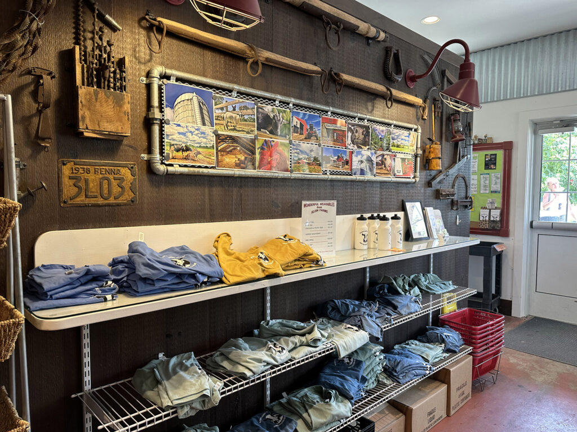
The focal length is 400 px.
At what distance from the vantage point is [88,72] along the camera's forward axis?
4.94 ft

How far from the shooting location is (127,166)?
166 centimetres

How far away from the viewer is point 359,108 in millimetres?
2668

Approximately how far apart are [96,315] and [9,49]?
88cm

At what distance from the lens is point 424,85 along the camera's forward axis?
3.23 meters

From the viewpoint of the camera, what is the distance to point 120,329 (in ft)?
5.50

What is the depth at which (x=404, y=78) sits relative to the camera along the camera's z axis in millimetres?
3020

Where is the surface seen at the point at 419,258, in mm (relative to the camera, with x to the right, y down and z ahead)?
(1052, 342, 3242)

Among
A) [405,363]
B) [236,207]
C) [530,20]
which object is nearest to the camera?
[236,207]

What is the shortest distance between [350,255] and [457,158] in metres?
1.75

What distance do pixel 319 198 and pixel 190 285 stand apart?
114 cm

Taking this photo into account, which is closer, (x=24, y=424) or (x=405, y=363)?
(x=24, y=424)

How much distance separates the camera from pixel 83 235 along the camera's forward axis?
156 cm

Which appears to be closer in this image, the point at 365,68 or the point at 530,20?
the point at 365,68

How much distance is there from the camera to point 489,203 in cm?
499

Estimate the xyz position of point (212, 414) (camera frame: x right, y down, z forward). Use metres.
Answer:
(-0.37, 0.96, 1.95)

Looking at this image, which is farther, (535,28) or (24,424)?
(535,28)

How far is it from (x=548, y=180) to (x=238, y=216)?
4232mm

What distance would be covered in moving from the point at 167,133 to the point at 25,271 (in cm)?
76

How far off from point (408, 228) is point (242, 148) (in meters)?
1.60

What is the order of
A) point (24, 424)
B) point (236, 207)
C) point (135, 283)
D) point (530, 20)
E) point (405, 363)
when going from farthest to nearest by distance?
point (530, 20) → point (405, 363) → point (236, 207) → point (135, 283) → point (24, 424)

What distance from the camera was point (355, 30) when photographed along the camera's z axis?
2.54 metres

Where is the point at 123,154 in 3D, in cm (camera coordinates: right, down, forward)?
(-68, -25, 166)
